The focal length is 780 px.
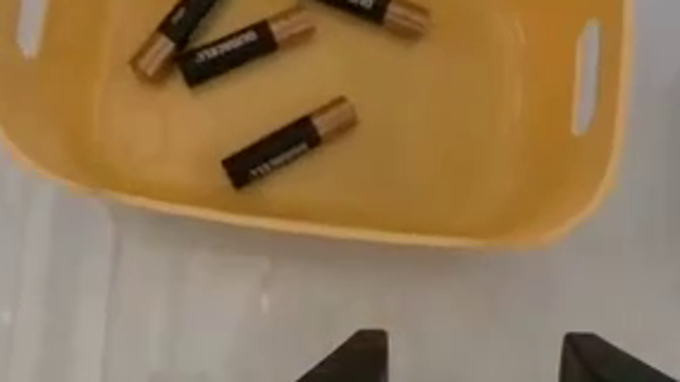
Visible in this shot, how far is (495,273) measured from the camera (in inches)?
9.52

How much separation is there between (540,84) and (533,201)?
0.041 metres

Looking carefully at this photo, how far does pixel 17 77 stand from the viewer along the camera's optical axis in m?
0.197

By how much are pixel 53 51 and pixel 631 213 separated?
182mm

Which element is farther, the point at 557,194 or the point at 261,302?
the point at 261,302

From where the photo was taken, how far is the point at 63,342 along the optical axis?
22.9 cm

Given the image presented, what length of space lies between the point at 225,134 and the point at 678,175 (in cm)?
14.9

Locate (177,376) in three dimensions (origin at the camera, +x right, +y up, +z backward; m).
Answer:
(-0.048, -0.055, -0.229)

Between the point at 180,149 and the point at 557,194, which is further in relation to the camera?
the point at 180,149

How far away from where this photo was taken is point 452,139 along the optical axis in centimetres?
24.5

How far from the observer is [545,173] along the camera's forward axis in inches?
8.78

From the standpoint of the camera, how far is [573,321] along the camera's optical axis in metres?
0.240

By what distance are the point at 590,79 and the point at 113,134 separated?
0.140 m

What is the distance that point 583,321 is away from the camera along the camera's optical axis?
241mm

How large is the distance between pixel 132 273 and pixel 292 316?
5.0 centimetres

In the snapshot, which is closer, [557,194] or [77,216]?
[557,194]

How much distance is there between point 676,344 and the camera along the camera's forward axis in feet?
0.792

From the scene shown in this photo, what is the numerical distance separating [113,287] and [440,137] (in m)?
0.110

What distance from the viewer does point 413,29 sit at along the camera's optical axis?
0.247 metres

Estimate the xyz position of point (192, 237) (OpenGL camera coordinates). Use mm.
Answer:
(-45, -14, -238)

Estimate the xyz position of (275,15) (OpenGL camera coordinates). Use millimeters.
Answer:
(-20, 55, -249)
